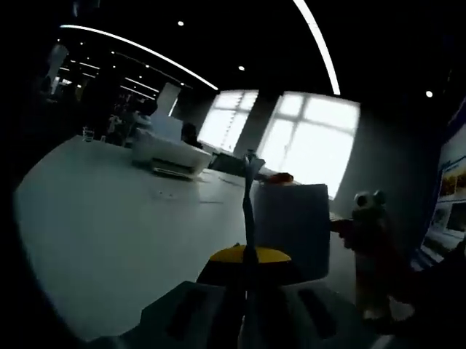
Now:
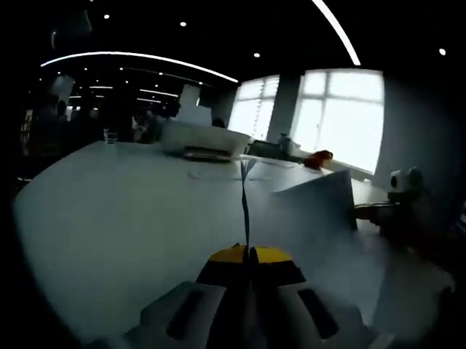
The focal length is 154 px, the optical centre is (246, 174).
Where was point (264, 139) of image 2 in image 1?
[231, 151]
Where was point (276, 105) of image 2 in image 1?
[249, 120]
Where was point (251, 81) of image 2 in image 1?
[230, 92]
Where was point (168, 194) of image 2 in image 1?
[135, 215]
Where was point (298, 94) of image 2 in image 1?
[273, 112]
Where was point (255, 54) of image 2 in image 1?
[240, 67]
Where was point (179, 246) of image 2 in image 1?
[145, 261]
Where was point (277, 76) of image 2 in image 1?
[256, 92]
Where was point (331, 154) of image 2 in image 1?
[292, 177]
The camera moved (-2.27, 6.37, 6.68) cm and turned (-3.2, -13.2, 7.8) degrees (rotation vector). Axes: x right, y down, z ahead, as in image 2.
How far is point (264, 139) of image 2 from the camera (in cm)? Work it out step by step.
In image 1: (231, 151)
Lens distortion: small
Corrected for the turn = (231, 151) rotated by (3.2, 13.2, -7.8) degrees = (263, 142)
Parallax in y = 142 - 139 = 3 px, too small to triangulate
Depth by eye ≈ 349.6 cm
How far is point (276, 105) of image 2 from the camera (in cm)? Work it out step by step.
In image 1: (249, 120)
Lens distortion: too large to triangulate
Depth by eye ≈ 320.2 cm
